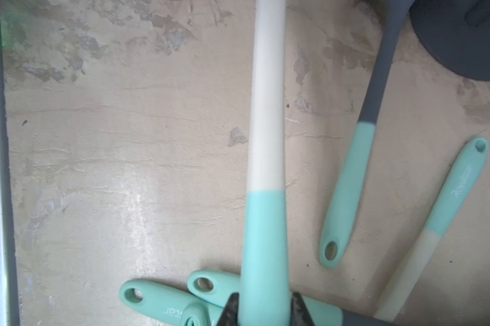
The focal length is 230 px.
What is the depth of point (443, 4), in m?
0.260
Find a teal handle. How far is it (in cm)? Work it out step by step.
Position in the image: (342, 210)
Edge pixels: (327, 268), (366, 122)
Size in pixels = sqrt((366 - 327)**2 + (268 - 122)**2) = 151 px
Physical size ~ 11.9 cm
Depth = focal length * physical size / size in pixels = 230 * 11.9 / 151 = 18.1 cm
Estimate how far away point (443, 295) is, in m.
0.193
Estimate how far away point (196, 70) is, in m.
0.216
